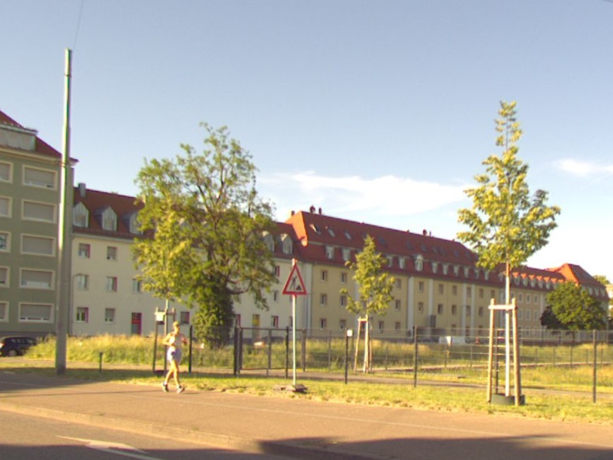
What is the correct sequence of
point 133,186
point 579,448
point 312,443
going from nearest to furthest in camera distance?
point 579,448, point 312,443, point 133,186

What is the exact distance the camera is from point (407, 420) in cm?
1356

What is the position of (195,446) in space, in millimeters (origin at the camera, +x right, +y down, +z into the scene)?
(-1707, 3240, 11402)

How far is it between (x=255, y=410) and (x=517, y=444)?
265 inches

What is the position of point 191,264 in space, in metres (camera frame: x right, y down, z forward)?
(-3.45, 1.03, 22.92)

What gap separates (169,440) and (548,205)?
868 centimetres

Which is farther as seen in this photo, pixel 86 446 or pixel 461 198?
pixel 461 198

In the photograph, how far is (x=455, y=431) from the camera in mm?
11939

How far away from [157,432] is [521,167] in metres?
8.69

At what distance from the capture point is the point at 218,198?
55.8 meters

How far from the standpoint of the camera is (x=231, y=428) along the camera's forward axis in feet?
42.2

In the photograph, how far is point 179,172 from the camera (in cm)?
5097

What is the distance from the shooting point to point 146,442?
40.6 feet

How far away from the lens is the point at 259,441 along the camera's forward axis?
11.4m

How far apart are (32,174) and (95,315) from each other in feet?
44.2

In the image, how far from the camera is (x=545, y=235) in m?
14.8

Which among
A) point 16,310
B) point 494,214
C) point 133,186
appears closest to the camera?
point 494,214

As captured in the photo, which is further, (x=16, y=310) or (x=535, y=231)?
(x=16, y=310)

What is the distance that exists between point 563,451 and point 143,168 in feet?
159

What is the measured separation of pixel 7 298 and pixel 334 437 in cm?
5920

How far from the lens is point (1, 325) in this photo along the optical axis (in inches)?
2542

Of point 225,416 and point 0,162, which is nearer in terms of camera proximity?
point 225,416

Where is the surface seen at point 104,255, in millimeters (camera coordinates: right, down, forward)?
(-19025, 2395, 72109)
